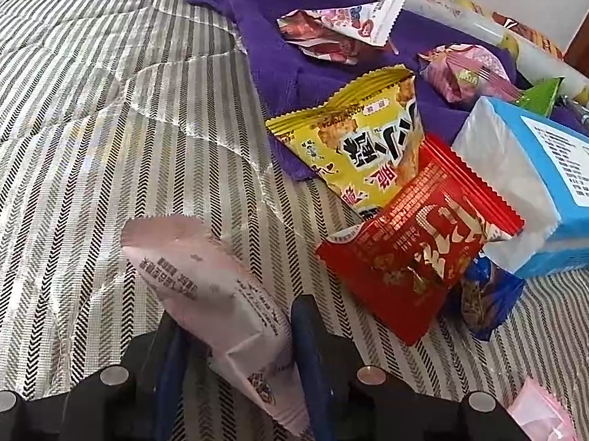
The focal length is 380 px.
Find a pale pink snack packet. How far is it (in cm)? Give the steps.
Pixel: (193, 274)
Endpoints: (199, 339), (263, 288)
Apparent span = √((263 − 199)² + (339 − 288)²) = 82 px
Real span ≈ 2.2 cm
Distance from the camera = focal length × real span / apparent span = 380 × 2.2 / 82 = 10.2 cm
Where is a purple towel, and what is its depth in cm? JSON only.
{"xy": [292, 81], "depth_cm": 16.4}
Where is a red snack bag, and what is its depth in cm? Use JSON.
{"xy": [400, 260], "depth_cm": 12.9}
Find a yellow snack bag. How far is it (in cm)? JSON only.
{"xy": [363, 139], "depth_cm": 14.7}
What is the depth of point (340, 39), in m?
0.236
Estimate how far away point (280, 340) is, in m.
0.101
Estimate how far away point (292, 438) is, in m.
0.103
